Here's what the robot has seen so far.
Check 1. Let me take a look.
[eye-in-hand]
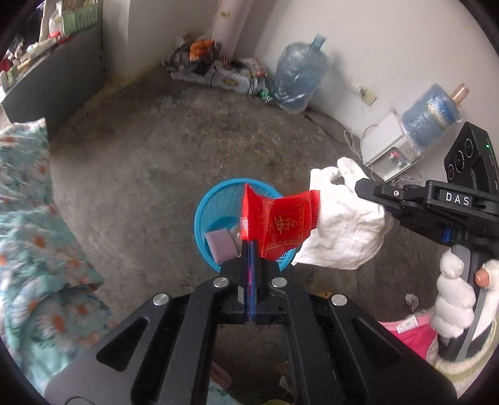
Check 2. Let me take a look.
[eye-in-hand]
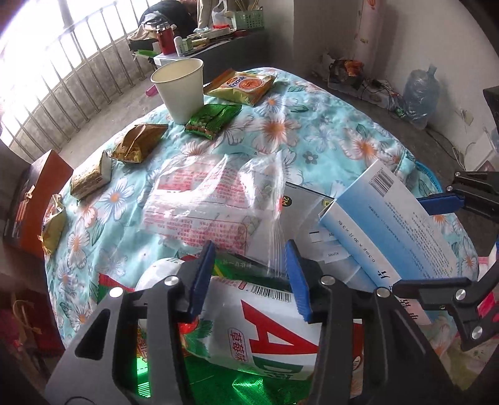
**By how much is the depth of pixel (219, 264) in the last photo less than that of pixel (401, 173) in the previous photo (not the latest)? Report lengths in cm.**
87.6 centimetres

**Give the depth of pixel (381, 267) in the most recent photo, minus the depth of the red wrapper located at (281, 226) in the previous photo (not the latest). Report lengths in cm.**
-4.0 centimetres

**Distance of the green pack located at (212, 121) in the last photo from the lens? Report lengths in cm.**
23.1 centimetres

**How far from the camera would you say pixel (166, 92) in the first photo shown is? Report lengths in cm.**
80.5 centimetres

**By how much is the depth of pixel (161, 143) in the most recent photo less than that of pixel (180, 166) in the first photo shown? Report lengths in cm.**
43.6 centimetres

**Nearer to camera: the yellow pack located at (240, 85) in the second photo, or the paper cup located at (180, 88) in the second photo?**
The paper cup

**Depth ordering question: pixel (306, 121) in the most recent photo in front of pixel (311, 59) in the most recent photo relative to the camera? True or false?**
True

